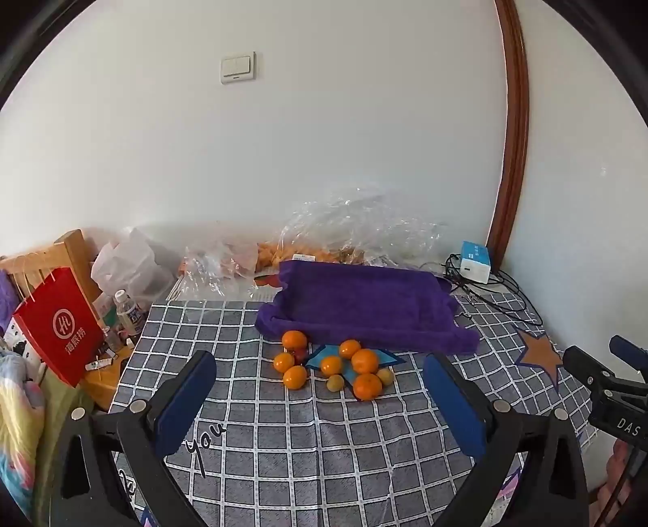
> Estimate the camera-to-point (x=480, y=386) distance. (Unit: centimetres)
Roughly 32.5 cm.
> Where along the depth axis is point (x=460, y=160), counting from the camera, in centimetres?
Roughly 57.2 cm.
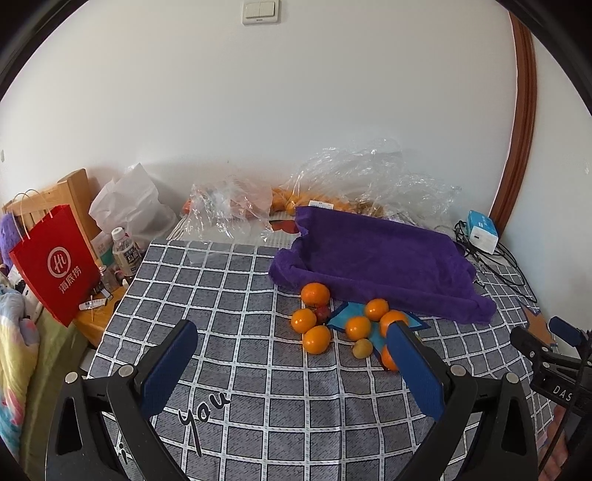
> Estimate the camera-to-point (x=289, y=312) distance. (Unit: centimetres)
Roughly 31.1 cm.
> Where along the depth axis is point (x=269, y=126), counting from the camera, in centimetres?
Roughly 48.7 cm.
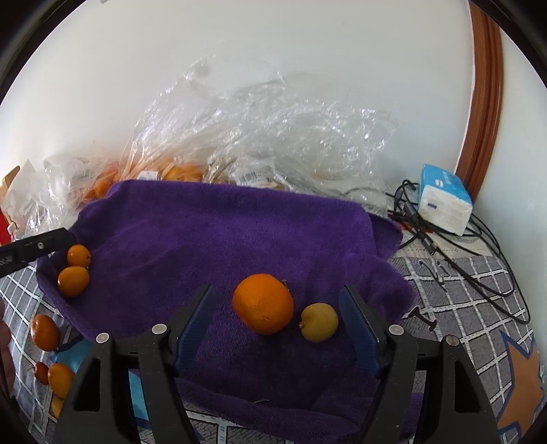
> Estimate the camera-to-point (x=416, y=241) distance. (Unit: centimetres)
Roughly 22.4 cm.
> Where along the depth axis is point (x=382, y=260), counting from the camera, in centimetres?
Roughly 14.7 cm.
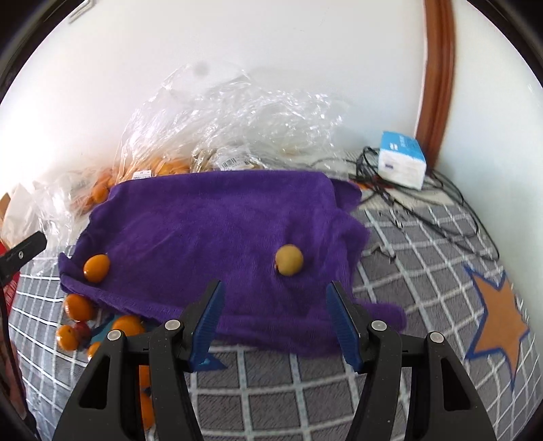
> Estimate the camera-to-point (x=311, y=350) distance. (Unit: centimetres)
Roughly 14.2 cm.
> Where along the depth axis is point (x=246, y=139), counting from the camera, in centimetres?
Roughly 32.3 cm.
